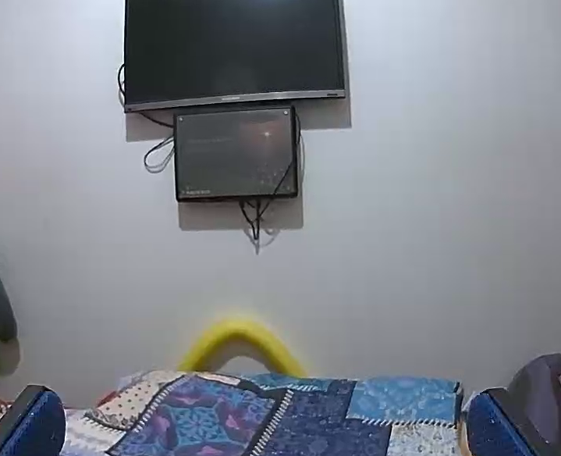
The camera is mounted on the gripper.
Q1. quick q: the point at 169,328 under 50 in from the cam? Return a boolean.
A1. False

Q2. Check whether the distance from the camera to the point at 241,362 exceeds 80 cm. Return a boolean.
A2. True

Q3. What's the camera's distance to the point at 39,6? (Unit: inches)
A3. About 62.5 in

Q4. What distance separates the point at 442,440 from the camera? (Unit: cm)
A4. About 67.6 cm

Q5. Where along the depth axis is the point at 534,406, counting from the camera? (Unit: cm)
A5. About 135.1 cm

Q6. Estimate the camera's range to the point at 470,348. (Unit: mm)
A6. About 1570 mm

